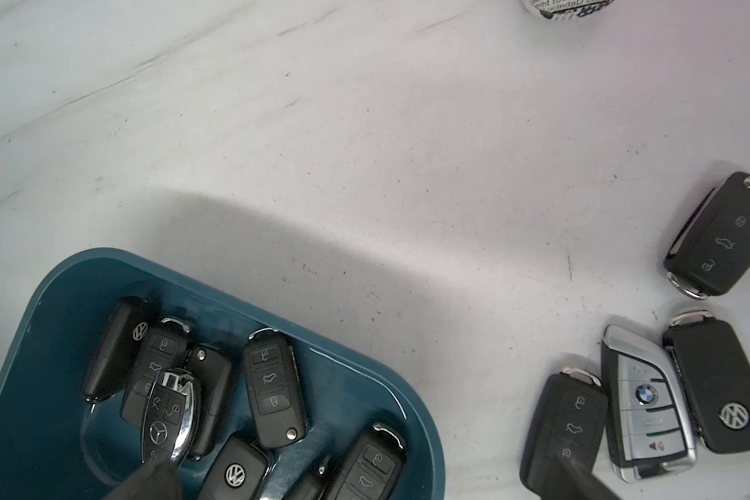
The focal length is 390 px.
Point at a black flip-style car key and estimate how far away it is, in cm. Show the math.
Position in the image: (275, 388)
Edges: (248, 392), (300, 382)
Apparent size = √((300 − 248)² + (392 − 382)²) = 53 px
Actual size ≈ 3.2 cm
Depth = focal length × actual size ÷ apparent size = 390 × 3.2 ÷ 53 = 23.5 cm
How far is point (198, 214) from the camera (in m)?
0.282
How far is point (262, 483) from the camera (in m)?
0.236
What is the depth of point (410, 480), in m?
0.221
